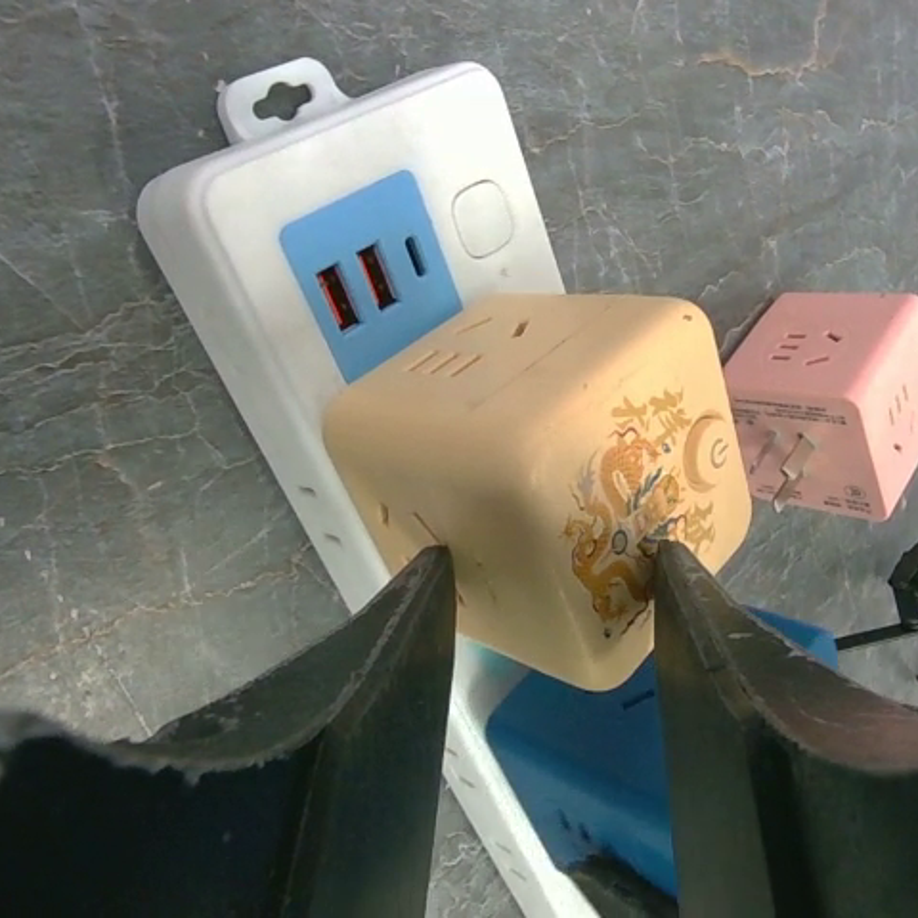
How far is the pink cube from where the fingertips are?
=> 17 centimeters
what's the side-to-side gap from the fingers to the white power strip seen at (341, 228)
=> left: 4 centimeters
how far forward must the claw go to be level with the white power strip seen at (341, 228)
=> 6 centimeters
